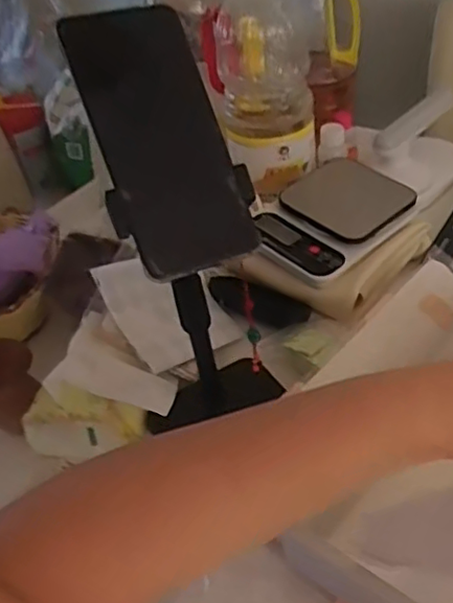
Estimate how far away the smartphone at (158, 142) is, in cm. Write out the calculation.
Edge pixels: (115, 9), (202, 270)
Actual size parallel to the image plane ≈ 16.9 cm
Size in the image = sqrt((202 - 115)^2 + (270 - 9)^2) = 275 px
Focal length ≈ 620 px
Distance = focal length * actual size / size in the image = 620 * 16.9 / 275 = 38.1 cm
